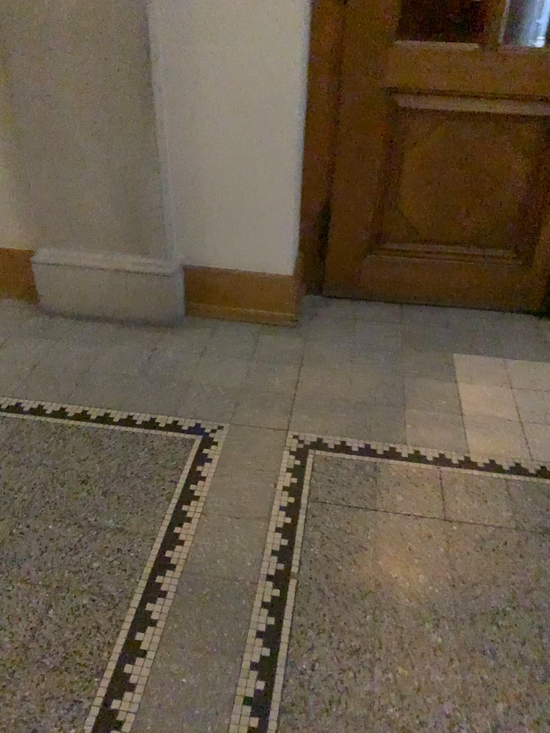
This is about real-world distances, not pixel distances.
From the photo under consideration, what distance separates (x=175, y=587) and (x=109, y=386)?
92 cm

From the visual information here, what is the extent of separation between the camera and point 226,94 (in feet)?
7.17

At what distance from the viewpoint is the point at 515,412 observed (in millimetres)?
2182

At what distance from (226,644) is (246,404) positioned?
914 millimetres

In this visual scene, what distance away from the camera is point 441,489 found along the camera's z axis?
1861 millimetres

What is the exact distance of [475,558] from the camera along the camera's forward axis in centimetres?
165

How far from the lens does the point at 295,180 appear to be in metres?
2.40

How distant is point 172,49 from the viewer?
6.97 ft

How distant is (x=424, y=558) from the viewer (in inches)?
64.9

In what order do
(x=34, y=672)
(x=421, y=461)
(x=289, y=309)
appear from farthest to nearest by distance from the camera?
(x=289, y=309) → (x=421, y=461) → (x=34, y=672)

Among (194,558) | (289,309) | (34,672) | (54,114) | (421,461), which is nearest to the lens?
(34,672)

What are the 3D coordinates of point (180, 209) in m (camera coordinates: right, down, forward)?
(-0.38, -0.61, 2.46)

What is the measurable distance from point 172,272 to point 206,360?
396mm

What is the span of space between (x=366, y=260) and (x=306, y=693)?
1865 mm

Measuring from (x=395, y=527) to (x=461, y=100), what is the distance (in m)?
1.63

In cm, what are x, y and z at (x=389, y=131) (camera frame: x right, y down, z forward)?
(46, -91, 242)

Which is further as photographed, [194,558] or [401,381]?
[401,381]

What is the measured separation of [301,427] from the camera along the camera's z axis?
210cm

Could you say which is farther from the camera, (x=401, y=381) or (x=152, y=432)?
(x=401, y=381)

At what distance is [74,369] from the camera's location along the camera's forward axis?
7.70 feet

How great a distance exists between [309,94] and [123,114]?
2.35ft

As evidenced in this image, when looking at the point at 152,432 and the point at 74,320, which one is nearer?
the point at 152,432

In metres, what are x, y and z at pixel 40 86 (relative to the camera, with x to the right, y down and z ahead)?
(-0.83, -0.97, 2.16)
